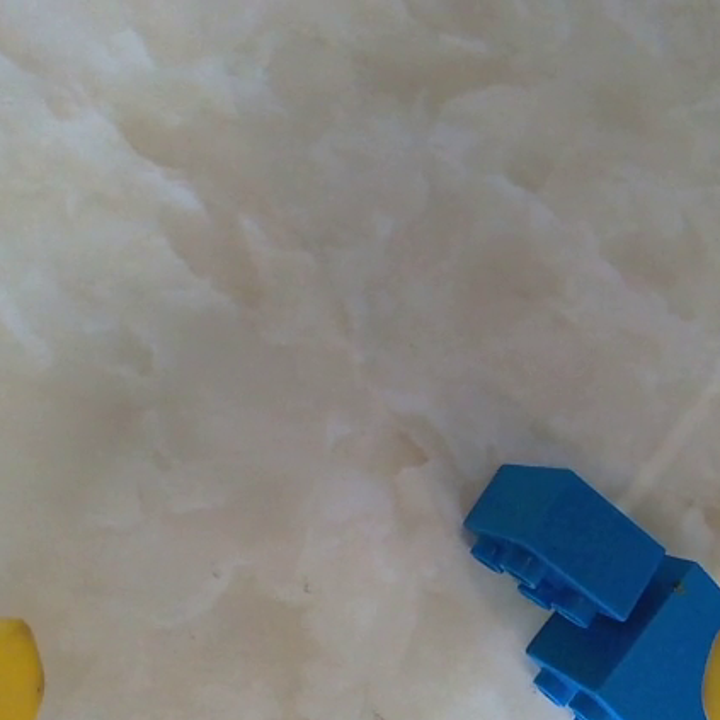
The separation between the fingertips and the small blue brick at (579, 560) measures 6.6 cm.
